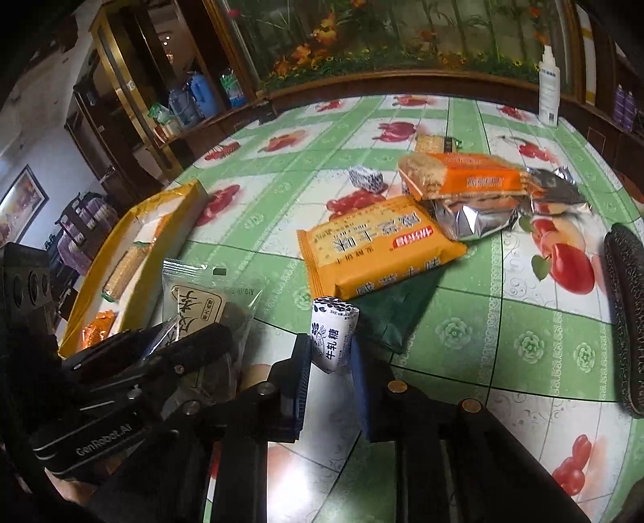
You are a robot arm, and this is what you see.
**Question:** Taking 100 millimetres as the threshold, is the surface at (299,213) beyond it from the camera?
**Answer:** yes

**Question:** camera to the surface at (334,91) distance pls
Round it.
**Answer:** ~99 centimetres

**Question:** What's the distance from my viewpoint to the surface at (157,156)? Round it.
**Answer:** ~170 centimetres

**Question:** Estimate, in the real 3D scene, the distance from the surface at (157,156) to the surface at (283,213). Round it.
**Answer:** ~237 centimetres

